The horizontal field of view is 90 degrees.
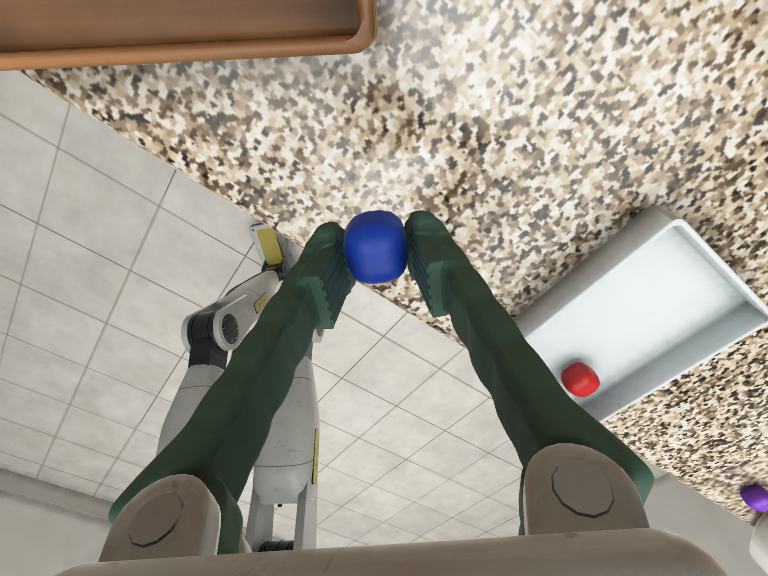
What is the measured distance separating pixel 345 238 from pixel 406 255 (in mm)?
26

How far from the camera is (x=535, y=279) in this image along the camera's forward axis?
0.31 meters

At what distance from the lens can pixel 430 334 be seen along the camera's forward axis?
4.981ft

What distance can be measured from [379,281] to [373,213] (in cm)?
2.8

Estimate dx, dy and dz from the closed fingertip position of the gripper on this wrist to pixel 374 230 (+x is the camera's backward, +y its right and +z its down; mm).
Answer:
(29, -1, -5)

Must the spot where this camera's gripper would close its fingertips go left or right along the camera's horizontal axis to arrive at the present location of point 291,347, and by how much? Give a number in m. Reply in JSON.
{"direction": "left", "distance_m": 0.029}

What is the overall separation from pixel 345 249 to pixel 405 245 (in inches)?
0.95

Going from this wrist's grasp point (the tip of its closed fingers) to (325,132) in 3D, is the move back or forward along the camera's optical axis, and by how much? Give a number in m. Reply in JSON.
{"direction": "forward", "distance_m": 0.072}

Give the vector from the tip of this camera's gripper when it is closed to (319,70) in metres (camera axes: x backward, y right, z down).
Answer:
(-0.053, -0.036, -0.113)

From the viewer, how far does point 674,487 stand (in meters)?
2.00

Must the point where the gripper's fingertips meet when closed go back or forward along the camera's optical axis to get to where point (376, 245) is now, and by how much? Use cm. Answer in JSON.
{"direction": "back", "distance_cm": 2.9}

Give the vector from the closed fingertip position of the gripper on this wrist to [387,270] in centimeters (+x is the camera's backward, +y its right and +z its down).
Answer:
(2.4, 0.4, 1.1)

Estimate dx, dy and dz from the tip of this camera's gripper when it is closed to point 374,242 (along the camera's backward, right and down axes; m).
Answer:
(0.030, -0.001, 0.000)

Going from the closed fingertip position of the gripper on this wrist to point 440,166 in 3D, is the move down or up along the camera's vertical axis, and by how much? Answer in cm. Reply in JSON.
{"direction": "up", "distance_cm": 6.5}

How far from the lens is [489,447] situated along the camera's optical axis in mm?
1929

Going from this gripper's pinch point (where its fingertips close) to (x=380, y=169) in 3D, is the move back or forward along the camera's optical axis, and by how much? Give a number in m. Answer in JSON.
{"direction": "forward", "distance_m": 0.086}

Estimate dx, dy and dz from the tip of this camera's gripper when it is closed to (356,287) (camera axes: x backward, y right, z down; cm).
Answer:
(-121.9, -9.8, 1.6)

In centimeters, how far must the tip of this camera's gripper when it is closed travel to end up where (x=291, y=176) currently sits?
12.3

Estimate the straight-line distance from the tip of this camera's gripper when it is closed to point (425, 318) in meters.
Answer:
0.17

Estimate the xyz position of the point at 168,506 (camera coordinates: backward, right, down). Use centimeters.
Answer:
(-7.2, -4.0, 4.1)
